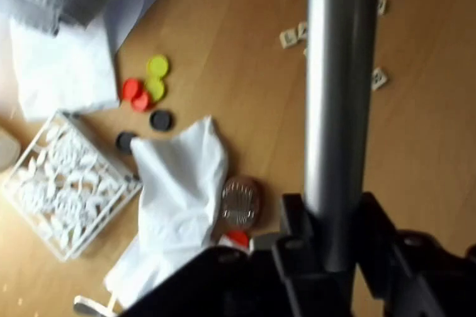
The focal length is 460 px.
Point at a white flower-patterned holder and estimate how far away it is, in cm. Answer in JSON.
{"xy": [71, 185], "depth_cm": 63.6}
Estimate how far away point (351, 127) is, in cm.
14.1
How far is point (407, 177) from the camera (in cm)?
53.6
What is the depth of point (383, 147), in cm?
54.4
